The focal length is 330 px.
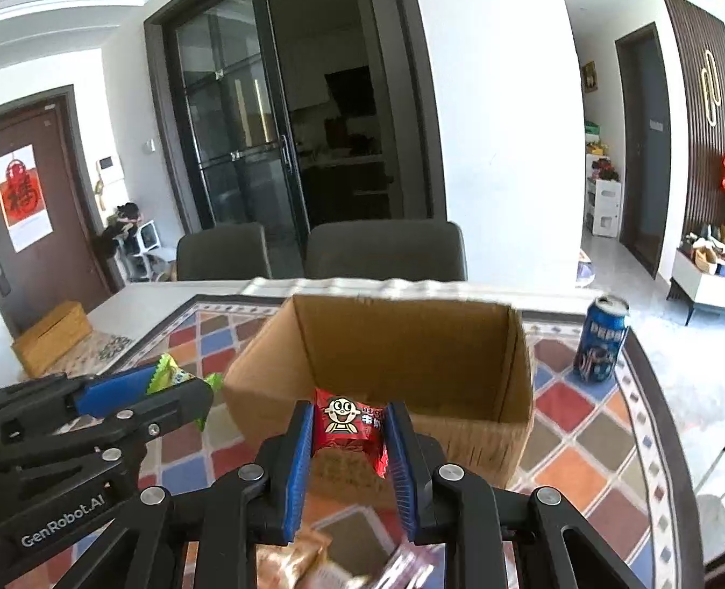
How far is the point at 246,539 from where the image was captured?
50 millimetres

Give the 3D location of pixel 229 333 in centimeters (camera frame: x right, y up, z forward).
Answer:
(-25.3, -7.3, 59.7)

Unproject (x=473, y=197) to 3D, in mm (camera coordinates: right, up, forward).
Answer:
(448, 399, 1258)

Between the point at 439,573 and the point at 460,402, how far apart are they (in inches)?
7.44

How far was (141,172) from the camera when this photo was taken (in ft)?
5.68

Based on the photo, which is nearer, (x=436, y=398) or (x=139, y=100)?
(x=436, y=398)

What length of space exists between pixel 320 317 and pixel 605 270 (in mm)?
2670

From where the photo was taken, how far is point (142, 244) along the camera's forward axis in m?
1.81

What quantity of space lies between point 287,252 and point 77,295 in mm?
1584

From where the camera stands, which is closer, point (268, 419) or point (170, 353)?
point (268, 419)

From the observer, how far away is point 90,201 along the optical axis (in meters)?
1.61

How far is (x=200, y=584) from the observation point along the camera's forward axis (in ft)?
0.12

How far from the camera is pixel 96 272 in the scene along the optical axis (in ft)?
5.96

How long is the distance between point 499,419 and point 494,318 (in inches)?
4.33

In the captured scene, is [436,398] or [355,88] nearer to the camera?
[436,398]

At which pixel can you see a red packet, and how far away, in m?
(345, 421), 0.103 m

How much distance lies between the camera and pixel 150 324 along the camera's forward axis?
0.69 m

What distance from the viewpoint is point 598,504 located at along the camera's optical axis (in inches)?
8.40
